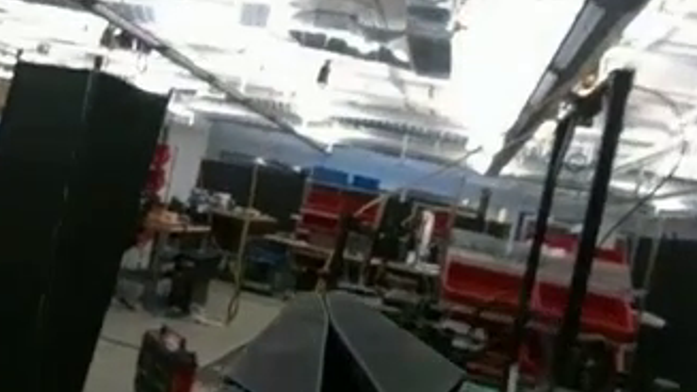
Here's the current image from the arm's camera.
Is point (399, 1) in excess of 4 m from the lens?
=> Yes.
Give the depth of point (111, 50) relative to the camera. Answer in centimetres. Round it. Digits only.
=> 548
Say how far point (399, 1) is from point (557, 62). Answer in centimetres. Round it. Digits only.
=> 182
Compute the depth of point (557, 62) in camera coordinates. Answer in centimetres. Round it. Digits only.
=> 369
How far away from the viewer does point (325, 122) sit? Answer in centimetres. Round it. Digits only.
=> 572
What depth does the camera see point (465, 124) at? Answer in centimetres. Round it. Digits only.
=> 560
